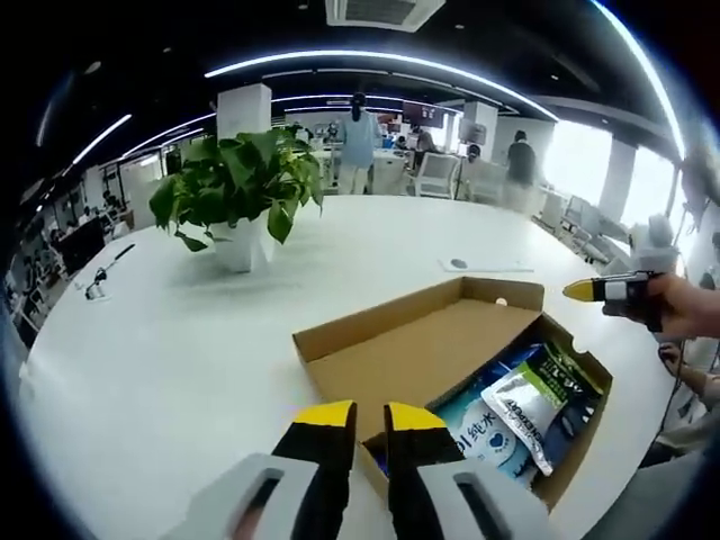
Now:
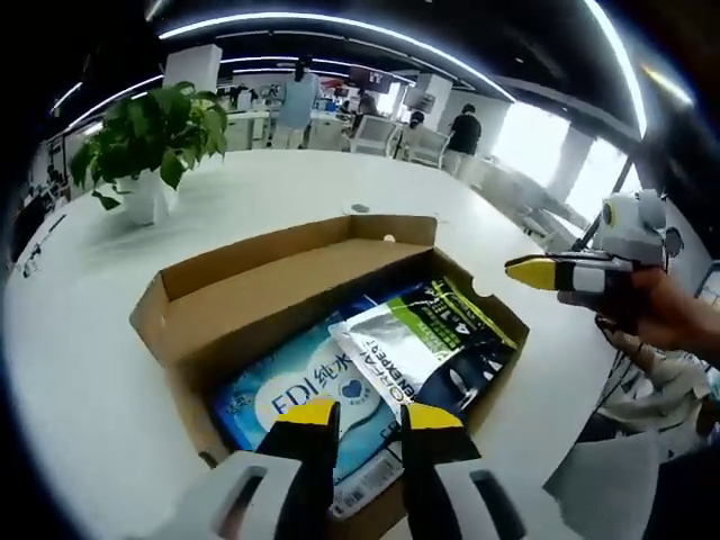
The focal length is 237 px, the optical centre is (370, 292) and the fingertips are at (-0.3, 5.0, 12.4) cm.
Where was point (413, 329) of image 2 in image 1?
[537, 387]
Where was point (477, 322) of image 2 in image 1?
[576, 375]
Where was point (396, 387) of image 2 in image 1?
[530, 435]
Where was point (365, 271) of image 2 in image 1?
[503, 343]
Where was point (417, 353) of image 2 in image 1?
[542, 407]
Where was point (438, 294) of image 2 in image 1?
[549, 355]
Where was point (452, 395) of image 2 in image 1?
[564, 437]
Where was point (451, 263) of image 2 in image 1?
[556, 326]
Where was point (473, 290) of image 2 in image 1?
[572, 349]
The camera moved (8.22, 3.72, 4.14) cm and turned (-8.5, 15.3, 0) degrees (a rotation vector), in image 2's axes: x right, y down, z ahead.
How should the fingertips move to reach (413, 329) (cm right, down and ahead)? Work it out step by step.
Same point in image 1: (537, 387)
Lens distortion: too large to triangulate
Depth by eye ≈ 20.5 cm
Right of the camera = (x - centre x) · depth / focal length = (413 - 370) · 20.5 / 237 = 3.7 cm
Down from the camera = (y - centre y) · depth / focal length = (329 - 292) · 20.5 / 237 = 3.2 cm
Offset = (right, down, depth) - fingertips = (3.7, 3.2, 20.5) - (-0.3, 5.0, 12.4) = (4.0, -1.8, 8.1) cm
Between the fingers? no
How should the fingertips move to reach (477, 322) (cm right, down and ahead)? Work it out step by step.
Same point in image 1: (576, 375)
Lens distortion: too large to triangulate
Depth by eye ≈ 23.0 cm
Right of the camera ≈ 11.2 cm
Down from the camera ≈ 3.1 cm
Offset = (right, down, depth) - fingertips = (11.2, 3.1, 23.0) - (-0.3, 5.0, 12.4) = (11.5, -1.9, 10.6) cm
Between the fingers? no
